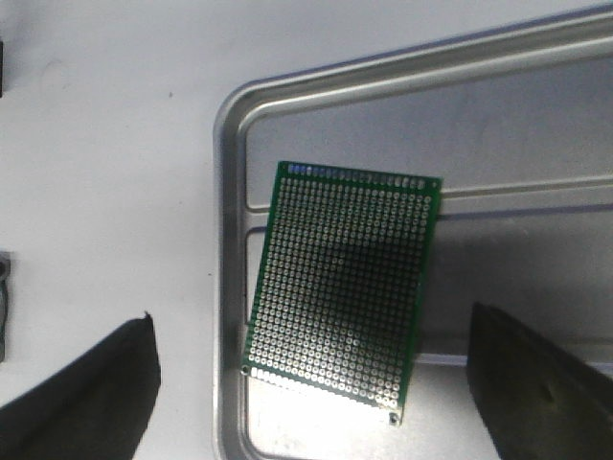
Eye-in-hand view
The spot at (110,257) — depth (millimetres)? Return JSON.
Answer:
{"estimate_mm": 214}
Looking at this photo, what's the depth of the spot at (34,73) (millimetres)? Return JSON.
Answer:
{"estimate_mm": 248}
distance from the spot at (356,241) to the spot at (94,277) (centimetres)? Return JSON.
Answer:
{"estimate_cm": 12.7}
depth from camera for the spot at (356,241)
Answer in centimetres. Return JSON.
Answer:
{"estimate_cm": 16.3}
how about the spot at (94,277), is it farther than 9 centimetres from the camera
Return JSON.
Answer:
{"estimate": true}
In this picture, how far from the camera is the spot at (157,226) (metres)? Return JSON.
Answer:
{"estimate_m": 0.205}
